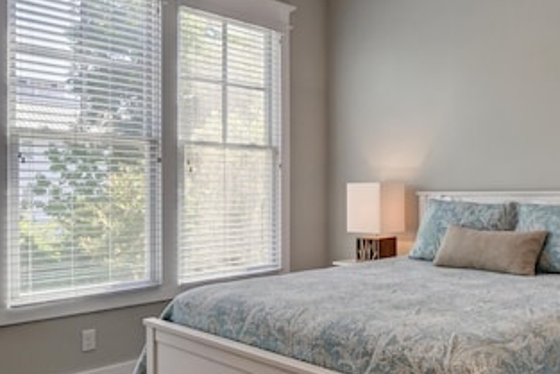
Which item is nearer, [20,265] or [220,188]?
[20,265]

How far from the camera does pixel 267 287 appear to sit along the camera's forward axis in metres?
2.30

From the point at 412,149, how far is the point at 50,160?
234 cm

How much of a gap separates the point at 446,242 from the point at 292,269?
1687 mm

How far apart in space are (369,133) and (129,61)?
181cm

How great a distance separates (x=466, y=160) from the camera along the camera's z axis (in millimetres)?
3668

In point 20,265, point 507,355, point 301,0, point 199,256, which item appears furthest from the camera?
point 301,0

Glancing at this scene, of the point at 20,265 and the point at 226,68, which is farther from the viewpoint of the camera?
the point at 226,68

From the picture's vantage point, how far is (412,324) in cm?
163

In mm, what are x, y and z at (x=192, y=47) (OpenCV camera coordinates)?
(-552, -909, 3809)

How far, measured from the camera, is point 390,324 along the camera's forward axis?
1654 millimetres

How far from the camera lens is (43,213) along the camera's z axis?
10.4ft

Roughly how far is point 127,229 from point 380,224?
5.29 feet

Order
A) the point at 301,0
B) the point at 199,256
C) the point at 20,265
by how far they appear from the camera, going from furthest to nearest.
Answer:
1. the point at 301,0
2. the point at 199,256
3. the point at 20,265

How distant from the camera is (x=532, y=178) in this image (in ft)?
10.8

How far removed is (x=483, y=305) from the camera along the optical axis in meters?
1.88

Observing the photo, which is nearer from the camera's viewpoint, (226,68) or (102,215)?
(102,215)

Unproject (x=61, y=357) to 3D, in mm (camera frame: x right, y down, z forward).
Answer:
(-1185, 942, 3251)

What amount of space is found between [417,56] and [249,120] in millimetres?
1296

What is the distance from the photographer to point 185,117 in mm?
3763

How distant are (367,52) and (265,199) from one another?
4.55ft

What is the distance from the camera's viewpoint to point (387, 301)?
198 cm

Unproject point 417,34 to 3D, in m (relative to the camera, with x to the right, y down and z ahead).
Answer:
(1.00, -1.09, 3.99)
